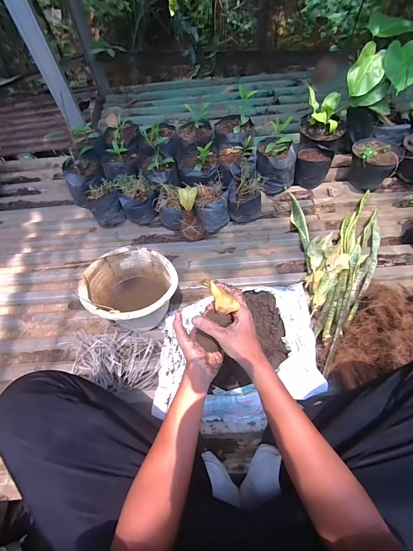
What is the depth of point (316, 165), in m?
0.98
